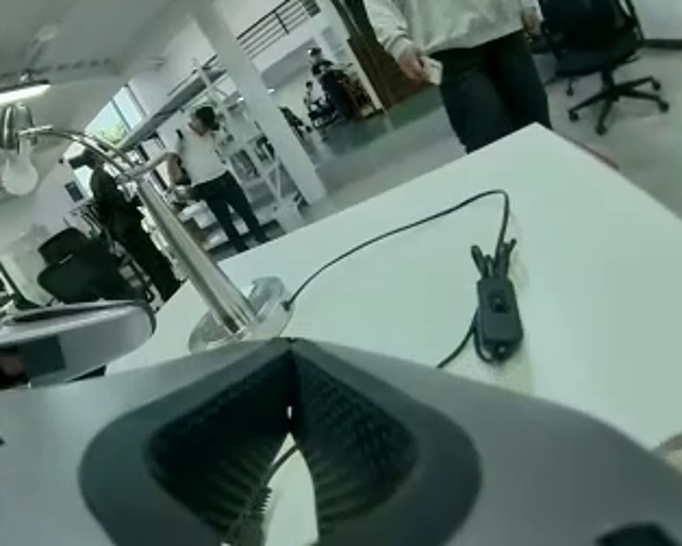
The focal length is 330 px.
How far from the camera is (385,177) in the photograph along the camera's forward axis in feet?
9.944

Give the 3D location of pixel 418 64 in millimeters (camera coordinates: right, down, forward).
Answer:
(294, -708, 993)

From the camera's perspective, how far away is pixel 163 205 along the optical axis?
0.343m

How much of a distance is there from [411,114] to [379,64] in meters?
1.163

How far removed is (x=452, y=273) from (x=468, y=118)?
102.8 centimetres

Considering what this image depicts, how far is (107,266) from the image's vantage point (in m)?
1.920

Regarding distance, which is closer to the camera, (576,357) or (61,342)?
(61,342)

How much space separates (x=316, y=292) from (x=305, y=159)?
327.2cm

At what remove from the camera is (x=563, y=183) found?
1.067 feet

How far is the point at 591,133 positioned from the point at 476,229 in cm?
208.2

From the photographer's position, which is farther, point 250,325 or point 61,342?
point 250,325

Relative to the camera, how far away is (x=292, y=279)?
0.488 metres

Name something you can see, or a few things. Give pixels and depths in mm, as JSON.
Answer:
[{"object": "switch", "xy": [498, 296], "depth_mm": 220}]

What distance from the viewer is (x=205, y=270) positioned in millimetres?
378

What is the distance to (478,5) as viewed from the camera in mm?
887

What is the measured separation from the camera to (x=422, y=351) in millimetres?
276

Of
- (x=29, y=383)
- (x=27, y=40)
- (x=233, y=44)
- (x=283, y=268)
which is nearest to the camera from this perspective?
(x=29, y=383)

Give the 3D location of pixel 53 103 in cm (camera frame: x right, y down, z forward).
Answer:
(-362.0, -193.5, 279.0)
